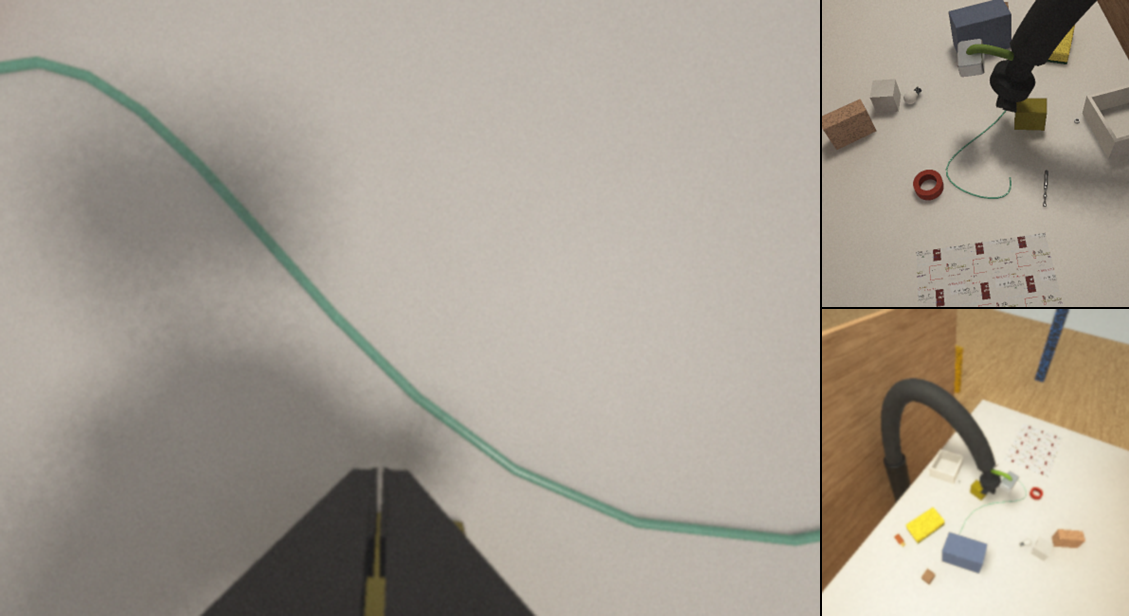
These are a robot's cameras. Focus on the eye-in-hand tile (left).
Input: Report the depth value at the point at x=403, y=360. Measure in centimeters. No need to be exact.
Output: Roughly 16 cm from the viewpoint.
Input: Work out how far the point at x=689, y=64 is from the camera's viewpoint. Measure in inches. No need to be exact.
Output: Around 6 in.
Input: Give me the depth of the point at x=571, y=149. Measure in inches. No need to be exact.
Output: The point at x=571, y=149 sits about 6 in away.
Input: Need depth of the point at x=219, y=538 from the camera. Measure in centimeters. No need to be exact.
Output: The camera is 16 cm from the point at x=219, y=538.
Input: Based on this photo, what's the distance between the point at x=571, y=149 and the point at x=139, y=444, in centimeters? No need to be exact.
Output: Best guess: 15 cm.
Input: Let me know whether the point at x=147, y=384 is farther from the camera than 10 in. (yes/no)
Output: no
